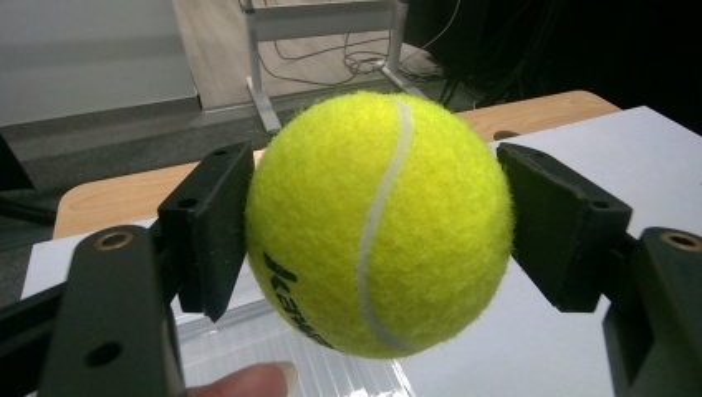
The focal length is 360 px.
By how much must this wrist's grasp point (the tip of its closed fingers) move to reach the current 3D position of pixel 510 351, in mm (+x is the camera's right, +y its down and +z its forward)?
(113, 117, 155)

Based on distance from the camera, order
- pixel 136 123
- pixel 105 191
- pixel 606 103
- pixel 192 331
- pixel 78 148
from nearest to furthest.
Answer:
pixel 192 331
pixel 105 191
pixel 606 103
pixel 78 148
pixel 136 123

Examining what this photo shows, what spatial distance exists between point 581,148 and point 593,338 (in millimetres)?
284

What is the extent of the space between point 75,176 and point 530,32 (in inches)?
75.22

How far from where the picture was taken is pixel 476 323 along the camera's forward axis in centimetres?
27.7

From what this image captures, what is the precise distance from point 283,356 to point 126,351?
0.726 feet

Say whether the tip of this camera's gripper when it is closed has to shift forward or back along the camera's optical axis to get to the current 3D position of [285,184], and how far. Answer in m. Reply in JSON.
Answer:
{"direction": "back", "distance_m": 0.028}

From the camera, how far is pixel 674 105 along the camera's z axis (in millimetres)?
1150

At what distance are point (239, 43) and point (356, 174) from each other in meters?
2.548

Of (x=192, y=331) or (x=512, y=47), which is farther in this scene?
(x=512, y=47)

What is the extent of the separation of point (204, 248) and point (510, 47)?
186.0 centimetres

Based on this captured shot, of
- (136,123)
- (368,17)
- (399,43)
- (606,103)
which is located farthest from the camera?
(399,43)

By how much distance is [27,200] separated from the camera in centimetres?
123.1

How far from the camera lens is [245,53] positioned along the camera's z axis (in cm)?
220.6

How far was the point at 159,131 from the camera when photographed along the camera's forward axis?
156.5 centimetres

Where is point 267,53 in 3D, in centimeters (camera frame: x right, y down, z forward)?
(-51.6, -89.6, 221.1)

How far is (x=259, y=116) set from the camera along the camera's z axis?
5.628 feet

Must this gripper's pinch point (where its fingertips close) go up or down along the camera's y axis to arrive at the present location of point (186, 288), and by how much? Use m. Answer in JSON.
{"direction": "down", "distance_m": 0.025}

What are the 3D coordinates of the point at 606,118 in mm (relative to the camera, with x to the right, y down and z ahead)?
(380, -120, 530)

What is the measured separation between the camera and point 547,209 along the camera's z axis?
86 mm

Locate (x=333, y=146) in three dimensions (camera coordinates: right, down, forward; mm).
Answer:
(-4, -11, 77)

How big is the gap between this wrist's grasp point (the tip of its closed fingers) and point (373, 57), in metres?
2.369

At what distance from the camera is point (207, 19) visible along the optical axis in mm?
2579

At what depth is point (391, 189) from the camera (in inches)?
2.85

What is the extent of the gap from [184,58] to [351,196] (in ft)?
5.721

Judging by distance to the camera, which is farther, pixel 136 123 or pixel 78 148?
pixel 136 123

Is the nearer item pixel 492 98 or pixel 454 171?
pixel 454 171
